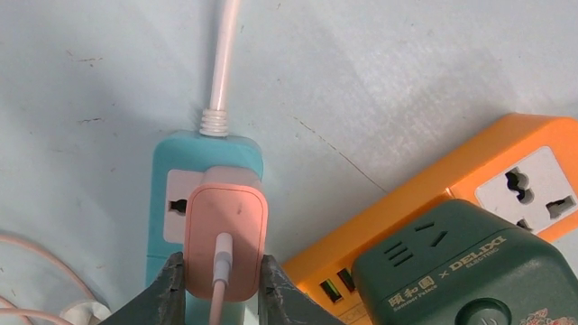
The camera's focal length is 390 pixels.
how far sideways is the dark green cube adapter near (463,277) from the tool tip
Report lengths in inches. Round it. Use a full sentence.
The lateral shift required before the jaws line up with the dark green cube adapter near (463,277) is 3 inches to the right.
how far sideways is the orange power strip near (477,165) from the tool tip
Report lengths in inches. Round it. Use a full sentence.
The lateral shift required before the jaws line up with the orange power strip near (477,165) is 4 inches to the right.
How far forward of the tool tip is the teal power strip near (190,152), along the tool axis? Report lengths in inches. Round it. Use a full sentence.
To be level with the teal power strip near (190,152), the gripper must still advance 2 inches.
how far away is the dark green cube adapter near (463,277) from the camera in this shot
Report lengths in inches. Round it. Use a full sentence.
From the viewpoint of this photo, the dark green cube adapter near (463,277) is 5 inches away.
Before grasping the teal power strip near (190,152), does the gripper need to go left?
yep
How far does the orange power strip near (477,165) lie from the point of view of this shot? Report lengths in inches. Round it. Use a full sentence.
The distance from the camera to the orange power strip near (477,165) is 6 inches.
